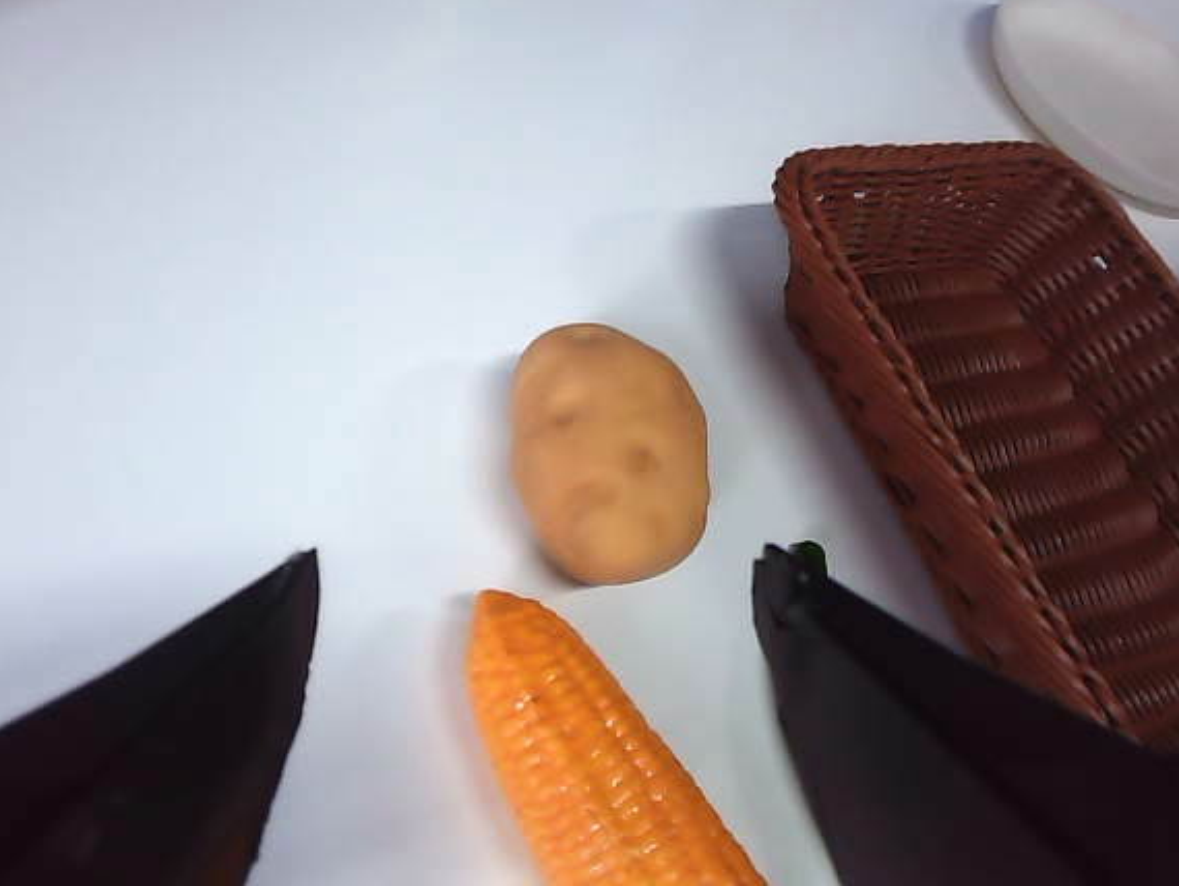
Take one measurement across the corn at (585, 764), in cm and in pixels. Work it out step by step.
Actual size ≈ 4.2 cm
Opposite edges: (513, 816), (646, 721)
Size in pixels = √((646 - 513)² + (816 - 721)²) = 163 px
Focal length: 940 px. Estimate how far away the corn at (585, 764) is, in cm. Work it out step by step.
Depth = focal length · actual size / size in pixels = 940 · 4.2 / 163 = 24.2 cm
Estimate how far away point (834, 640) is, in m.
0.104
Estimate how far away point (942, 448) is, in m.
0.303
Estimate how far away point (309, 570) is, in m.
0.126
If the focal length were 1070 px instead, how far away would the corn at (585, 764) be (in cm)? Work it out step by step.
Depth = focal length · actual size / size in pixels = 1070 · 4.2 / 163 = 27.6 cm
